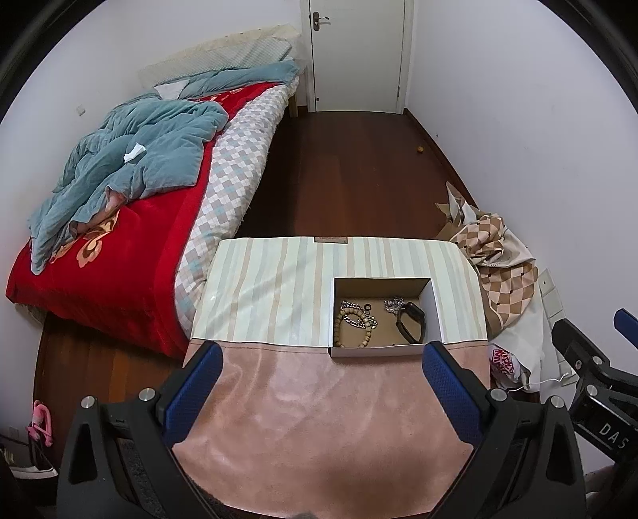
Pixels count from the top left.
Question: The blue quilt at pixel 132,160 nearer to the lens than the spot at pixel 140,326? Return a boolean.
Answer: false

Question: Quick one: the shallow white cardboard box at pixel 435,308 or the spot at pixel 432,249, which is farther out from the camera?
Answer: the spot at pixel 432,249

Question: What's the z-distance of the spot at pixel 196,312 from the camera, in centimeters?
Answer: approx. 43.9 cm

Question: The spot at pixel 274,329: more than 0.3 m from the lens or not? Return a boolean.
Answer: true

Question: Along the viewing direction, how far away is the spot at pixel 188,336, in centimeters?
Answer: approx. 47.5 cm

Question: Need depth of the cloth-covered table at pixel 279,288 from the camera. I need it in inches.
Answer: approx. 18.2 in

